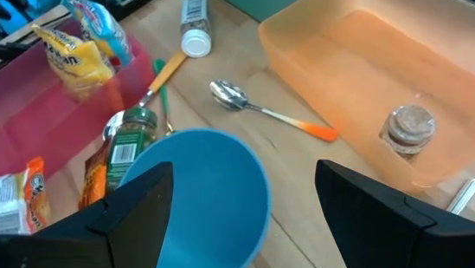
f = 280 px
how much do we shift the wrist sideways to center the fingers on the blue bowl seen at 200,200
3.8cm left

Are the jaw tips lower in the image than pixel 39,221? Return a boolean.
false

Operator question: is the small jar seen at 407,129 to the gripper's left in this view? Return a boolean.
false

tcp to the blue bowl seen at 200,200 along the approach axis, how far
roughly 16.9cm

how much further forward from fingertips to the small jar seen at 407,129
roughly 14.2cm

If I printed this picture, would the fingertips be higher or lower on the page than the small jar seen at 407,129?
lower

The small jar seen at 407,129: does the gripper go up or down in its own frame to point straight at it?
down

